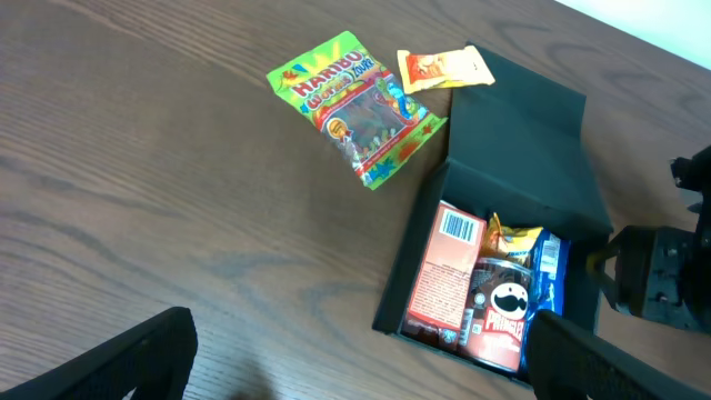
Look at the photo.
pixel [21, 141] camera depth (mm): 374
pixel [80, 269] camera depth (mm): 353
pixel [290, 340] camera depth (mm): 371
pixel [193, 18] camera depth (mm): 451
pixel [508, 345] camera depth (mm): 340
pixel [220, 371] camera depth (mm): 352
